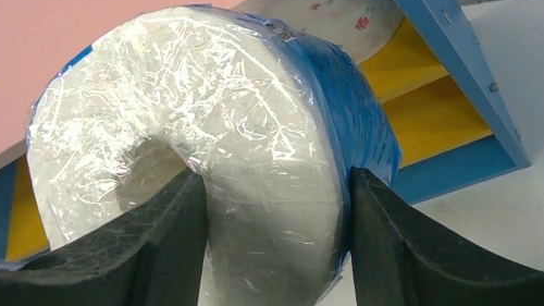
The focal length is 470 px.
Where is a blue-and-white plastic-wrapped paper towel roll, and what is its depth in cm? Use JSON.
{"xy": [208, 92], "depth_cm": 13.2}
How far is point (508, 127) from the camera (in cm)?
41.3
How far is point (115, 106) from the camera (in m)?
0.145
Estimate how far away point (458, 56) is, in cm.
28.1
